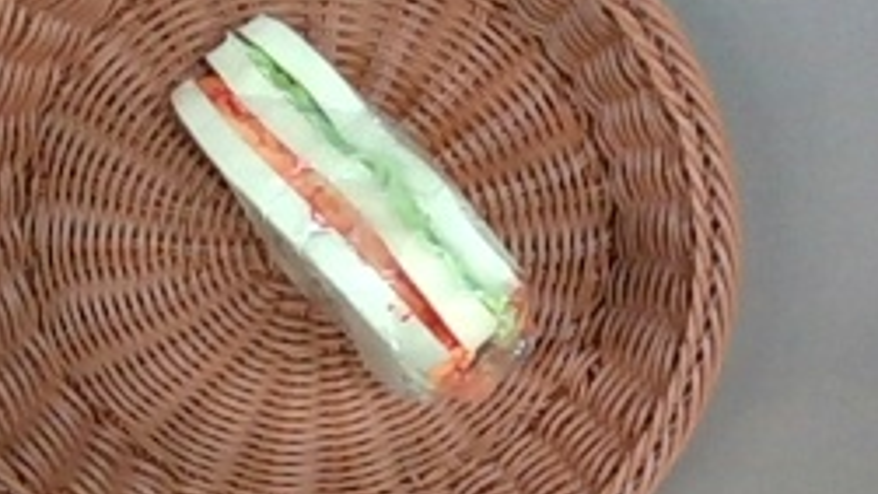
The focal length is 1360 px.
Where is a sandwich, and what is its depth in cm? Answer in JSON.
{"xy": [355, 208], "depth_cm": 42.3}
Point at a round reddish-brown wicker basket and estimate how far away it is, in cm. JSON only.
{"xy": [176, 425], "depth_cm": 53.0}
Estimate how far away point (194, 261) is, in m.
0.509
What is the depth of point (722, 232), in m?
0.462
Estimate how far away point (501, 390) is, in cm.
52.4
